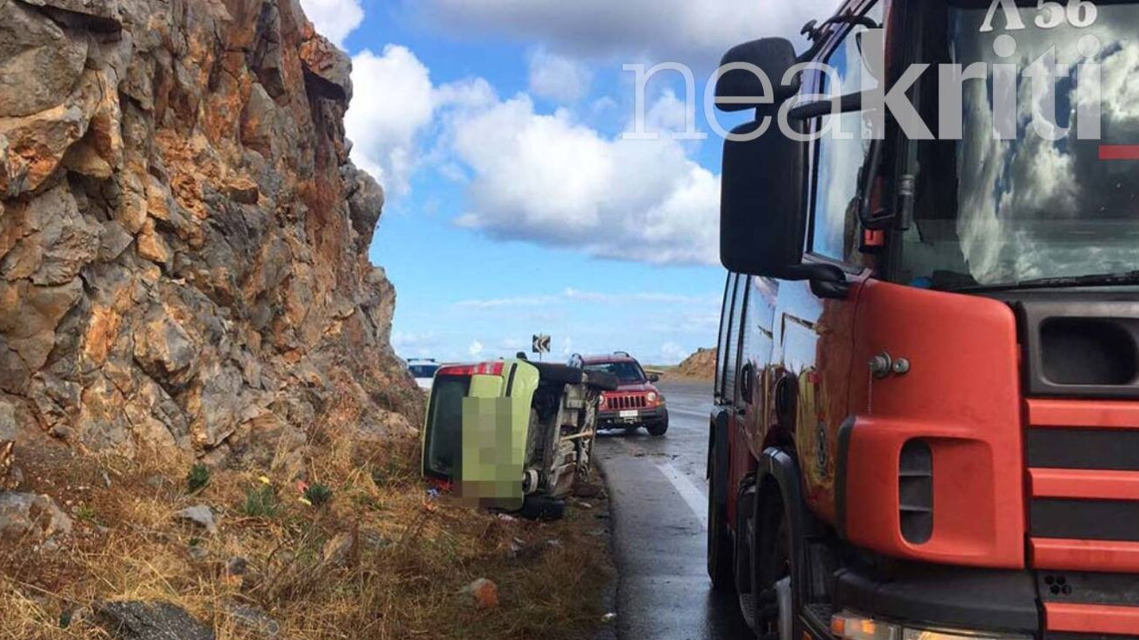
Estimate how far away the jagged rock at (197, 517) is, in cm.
745.3
